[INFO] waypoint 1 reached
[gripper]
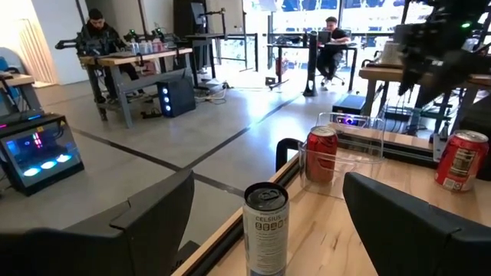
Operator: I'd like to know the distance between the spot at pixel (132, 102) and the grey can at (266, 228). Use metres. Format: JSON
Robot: {"result_m": 3.46}
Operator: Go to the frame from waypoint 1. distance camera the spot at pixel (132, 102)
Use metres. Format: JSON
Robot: {"result_m": 3.31}
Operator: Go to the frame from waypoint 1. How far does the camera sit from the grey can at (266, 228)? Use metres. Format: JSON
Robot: {"result_m": 0.29}
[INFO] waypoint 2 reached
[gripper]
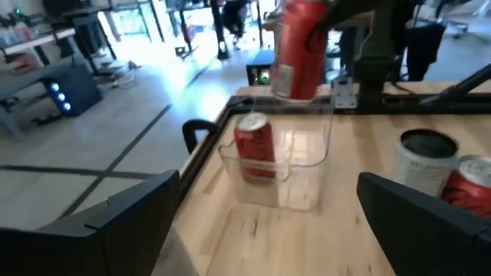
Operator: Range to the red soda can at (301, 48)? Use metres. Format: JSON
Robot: {"result_m": 0.29}
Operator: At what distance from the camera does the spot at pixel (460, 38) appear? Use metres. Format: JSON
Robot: {"result_m": 3.24}
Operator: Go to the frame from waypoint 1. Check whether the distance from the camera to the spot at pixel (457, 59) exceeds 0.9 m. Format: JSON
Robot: {"result": false}
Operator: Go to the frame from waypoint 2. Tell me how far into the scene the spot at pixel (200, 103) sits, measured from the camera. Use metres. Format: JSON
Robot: {"result_m": 2.75}
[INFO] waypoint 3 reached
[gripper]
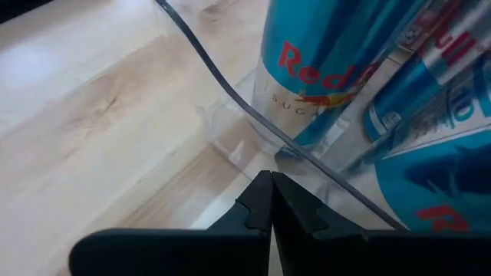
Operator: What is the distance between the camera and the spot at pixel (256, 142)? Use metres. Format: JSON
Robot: {"result_m": 0.17}
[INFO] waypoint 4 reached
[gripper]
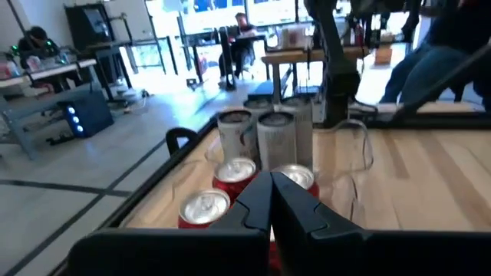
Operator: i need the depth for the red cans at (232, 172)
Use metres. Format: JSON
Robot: {"result_m": 0.32}
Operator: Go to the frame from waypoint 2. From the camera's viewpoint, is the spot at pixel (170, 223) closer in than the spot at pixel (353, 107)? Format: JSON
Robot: {"result": true}
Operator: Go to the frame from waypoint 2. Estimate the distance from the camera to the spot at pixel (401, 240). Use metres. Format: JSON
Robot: {"result_m": 0.08}
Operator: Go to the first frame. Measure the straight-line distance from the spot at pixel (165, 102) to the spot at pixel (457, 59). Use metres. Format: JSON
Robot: {"result_m": 3.31}
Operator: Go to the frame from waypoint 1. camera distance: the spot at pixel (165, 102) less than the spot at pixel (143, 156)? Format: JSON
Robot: {"result": false}
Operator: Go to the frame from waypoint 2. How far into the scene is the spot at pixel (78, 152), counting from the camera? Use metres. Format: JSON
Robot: {"result_m": 2.26}
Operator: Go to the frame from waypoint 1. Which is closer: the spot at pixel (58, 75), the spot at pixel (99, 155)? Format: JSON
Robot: {"result": "spot at pixel (99, 155)"}
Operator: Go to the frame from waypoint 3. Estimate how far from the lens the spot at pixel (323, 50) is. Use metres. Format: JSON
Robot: {"result_m": 0.09}
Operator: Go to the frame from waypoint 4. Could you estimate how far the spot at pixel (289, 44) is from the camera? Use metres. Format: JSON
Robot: {"result_m": 2.10}
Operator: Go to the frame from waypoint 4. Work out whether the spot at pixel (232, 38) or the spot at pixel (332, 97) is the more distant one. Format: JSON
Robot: {"result": "spot at pixel (232, 38)"}
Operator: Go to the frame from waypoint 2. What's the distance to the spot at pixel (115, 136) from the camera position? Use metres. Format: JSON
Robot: {"result_m": 2.43}
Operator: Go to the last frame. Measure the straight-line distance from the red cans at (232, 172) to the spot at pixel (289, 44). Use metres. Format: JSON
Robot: {"result_m": 2.02}
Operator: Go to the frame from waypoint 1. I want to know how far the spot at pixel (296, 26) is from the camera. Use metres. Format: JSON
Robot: {"result_m": 4.29}
